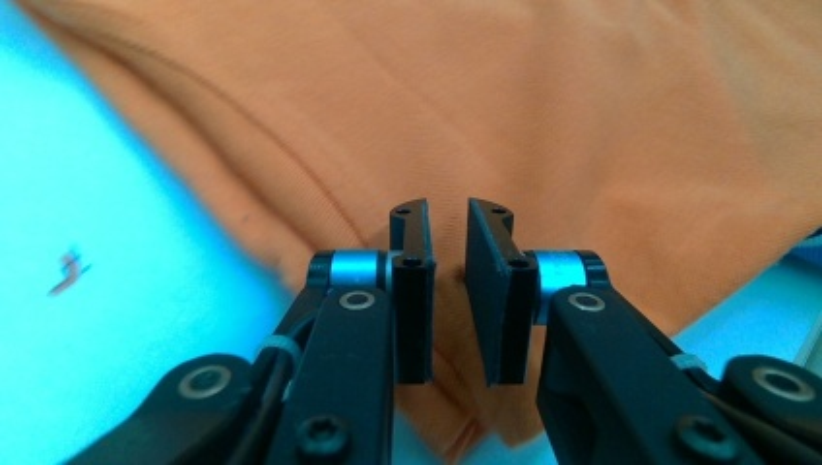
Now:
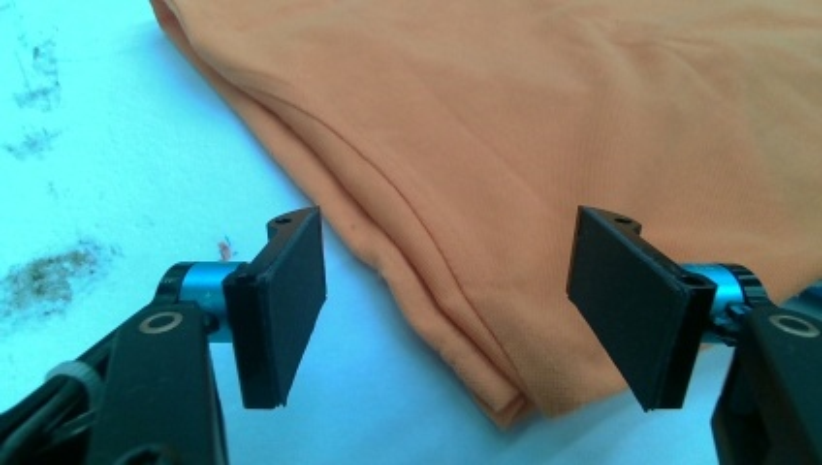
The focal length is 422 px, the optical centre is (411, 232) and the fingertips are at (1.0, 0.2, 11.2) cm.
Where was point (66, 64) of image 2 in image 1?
out of view
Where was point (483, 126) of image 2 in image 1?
[410, 68]
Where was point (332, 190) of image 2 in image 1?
[215, 170]
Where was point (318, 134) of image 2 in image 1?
[191, 91]
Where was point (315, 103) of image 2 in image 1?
[182, 48]
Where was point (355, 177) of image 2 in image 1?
[245, 150]
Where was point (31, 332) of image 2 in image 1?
out of view
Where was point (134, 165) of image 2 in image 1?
out of view
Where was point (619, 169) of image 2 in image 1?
[573, 115]
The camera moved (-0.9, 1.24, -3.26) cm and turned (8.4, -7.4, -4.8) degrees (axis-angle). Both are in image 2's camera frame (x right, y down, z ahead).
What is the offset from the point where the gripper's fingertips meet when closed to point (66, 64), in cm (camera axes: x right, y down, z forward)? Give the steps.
Match in image 1: out of view, so can't triangulate
Depth by eye: about 21.1 cm
Right of the camera: about -17.4 cm
Down from the camera: about -8.5 cm
From the fingertips = (right, down, depth) - fingertips = (-17.4, -8.5, 21.1) - (1.0, 0.2, 11.2) = (-18.4, -8.7, 9.9) cm
Would closing now pinch that exact spot? no
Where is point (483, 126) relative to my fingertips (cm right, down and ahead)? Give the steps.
Match in image 1: (410, 68)
Lens distortion: small
Without the rotation = (410, 68) rotated by (-8.4, 7.4, 4.8) degrees = (474, 137)
Disparity in y = 137 - 126 = 11 px
Pixels from centre = 137 - 232 = -95 px
Depth = (focal length * move down - pixels from centre * move ahead) / disparity = (422 * 1.24 - (-95) * (-3.26)) / 11 = (523.28 - 309.7) / 11 = 213.58 / 11 = 19.4 cm
Right of the camera = (x - centre x) * depth / focal length = (483 - 411) * 19.4 / 422 = 3.3 cm
Down from the camera = (y - centre y) * depth / focal length = (126 - 232) * 19.4 / 422 = -4.9 cm
From the fingertips = (right, down, depth) - fingertips = (3.3, -4.9, 19.4) - (1.0, 0.2, 11.2) = (2.3, -5.1, 8.2) cm
Would closing now pinch that exact spot? no
